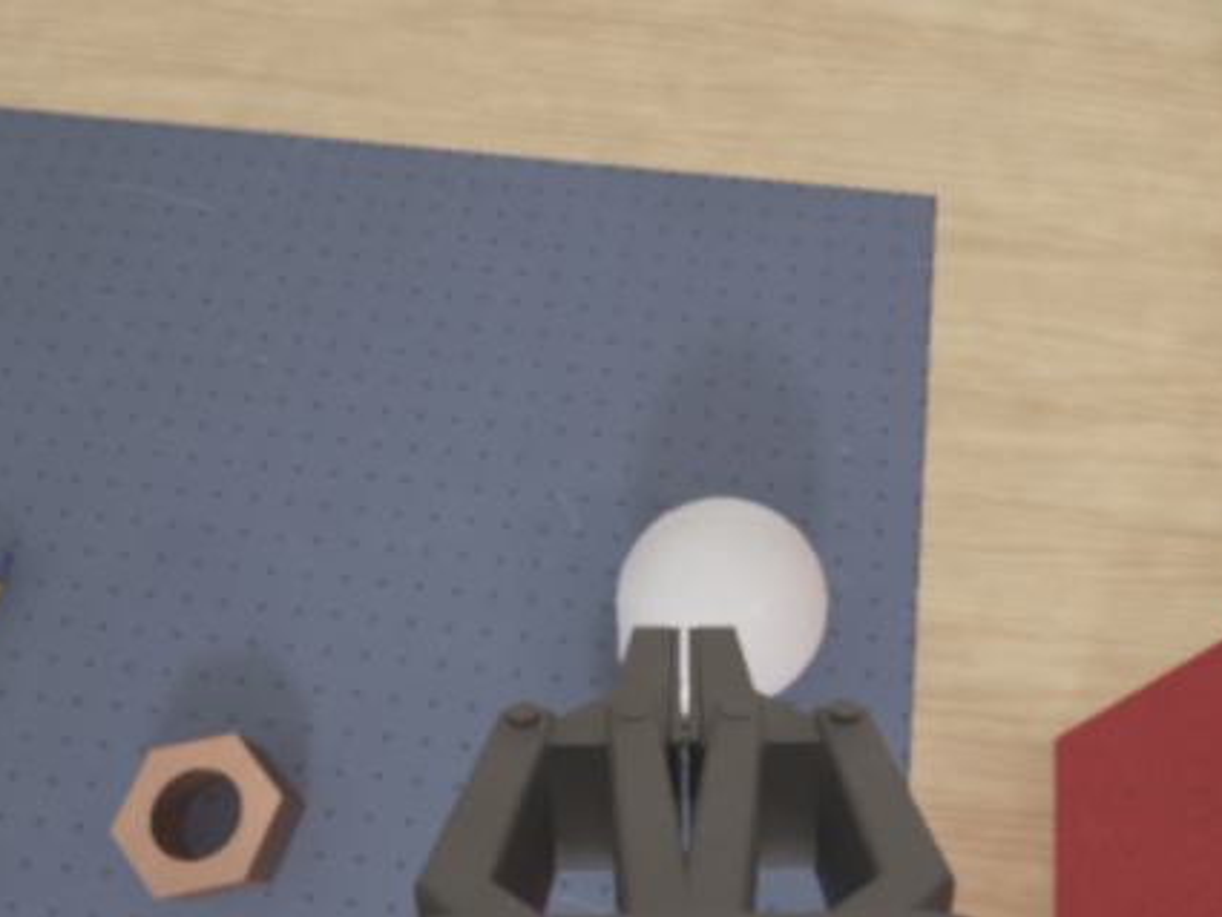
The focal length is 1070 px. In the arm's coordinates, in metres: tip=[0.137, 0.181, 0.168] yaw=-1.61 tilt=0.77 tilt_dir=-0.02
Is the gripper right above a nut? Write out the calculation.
Nut: pixel (171, 803)
Spot straight below the gripper: (691, 789)
Error right in the picture ≈ -0.142 m
Error up in the picture ≈ -0.004 m
Picture right, in the arm's axes = (cos(yaw), sin(yaw)) = (cos(-1.61), sin(-1.61)) = (-0.039, -0.999)
Picture up, in the arm's axes = (-sin(yaw), cos(yaw)) = (0.999, -0.039)
Move = error right × picture right + error up × picture up = -0.142 × (-0.039, -0.999) + (-0.004) × (0.999, -0.039) = (0.002, 0.142) m
New position = tip + move = (0.137, 0.181) + (0.002, 0.142) = (0.139, 0.323) m
Length of the move = √(0.002² + 0.142²) = 0.142 m
Lined up (within 0.02 m)? 0.142 ≥ 0.02, so no
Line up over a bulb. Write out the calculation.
Bulb: pixel (728, 584)
Spot straight below the gripper: (691, 789)
Error right in the picture ≈ 0.010 m
Error up in the picture ≈ 0.042 m
Picture right, in the arm's axes = (cos(yaw), sin(yaw)) = (cos(-1.61), sin(-1.61)) = (-0.039, -0.999)
Picture up, in the arm's axes = (-sin(yaw), cos(yaw)) = (0.999, -0.039)
Move = error right × picture right + error up × picture up = 0.010 × (-0.039, -0.999) + 0.042 × (0.999, -0.039) = (0.042, -0.012) m
New position = tip + move = (0.137, 0.181) + (0.042, -0.012) = (0.179, 0.169) m
Length of the move = √(0.042² + (-0.012)²) = 0.044 m
Lined up to begin with (within 0.02 m)? 0.044 ≥ 0.02, so no
